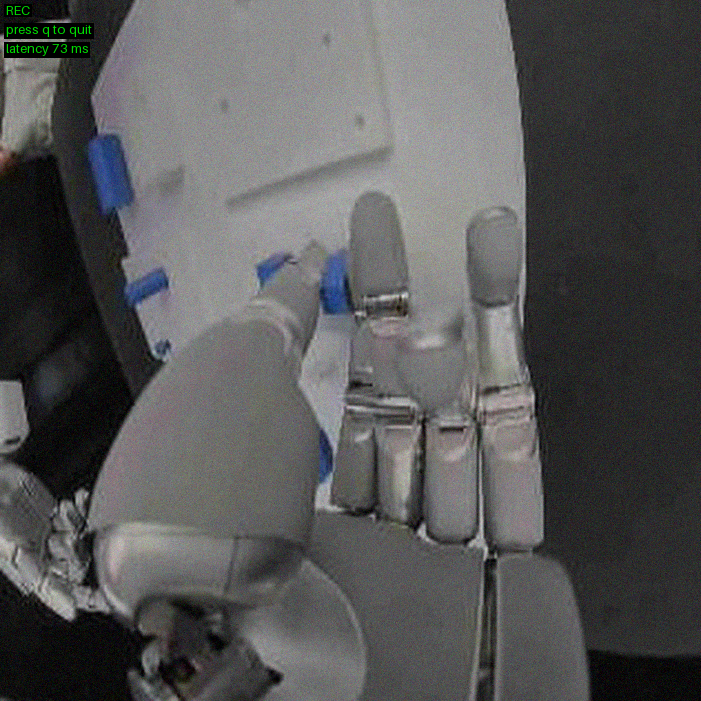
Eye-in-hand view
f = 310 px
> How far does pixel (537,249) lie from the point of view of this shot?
approx. 4.2 in
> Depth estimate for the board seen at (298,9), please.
approx. 3.8 in
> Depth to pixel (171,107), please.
approx. 6.1 in
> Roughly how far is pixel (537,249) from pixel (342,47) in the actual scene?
approx. 3.9 in
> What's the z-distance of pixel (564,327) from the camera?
approx. 4.4 in
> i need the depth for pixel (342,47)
approx. 3.8 in
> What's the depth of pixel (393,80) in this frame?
approx. 3.9 in
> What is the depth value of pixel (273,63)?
approx. 4.4 in
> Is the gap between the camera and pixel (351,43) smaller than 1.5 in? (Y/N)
N
